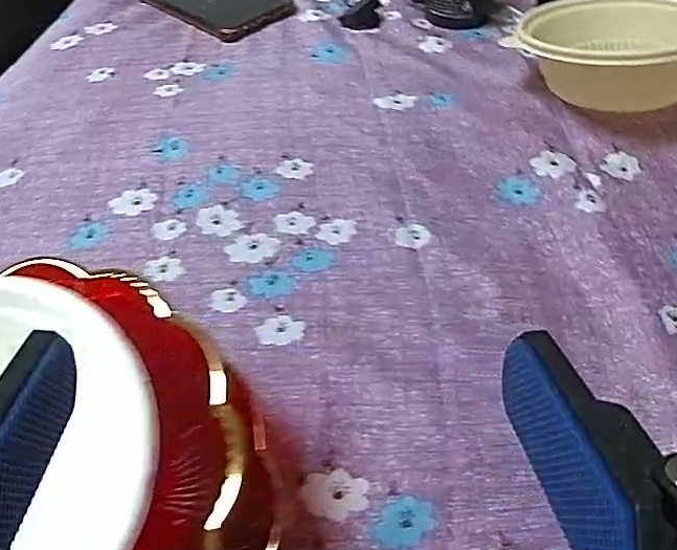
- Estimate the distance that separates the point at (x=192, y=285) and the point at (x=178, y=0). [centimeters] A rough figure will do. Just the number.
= 34
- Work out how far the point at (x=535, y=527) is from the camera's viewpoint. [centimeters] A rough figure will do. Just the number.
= 23
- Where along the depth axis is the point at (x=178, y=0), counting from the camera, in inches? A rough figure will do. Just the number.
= 21
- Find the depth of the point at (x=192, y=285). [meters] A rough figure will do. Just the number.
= 0.32
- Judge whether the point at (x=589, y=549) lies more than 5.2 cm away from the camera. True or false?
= true
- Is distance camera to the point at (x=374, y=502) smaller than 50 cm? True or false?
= true
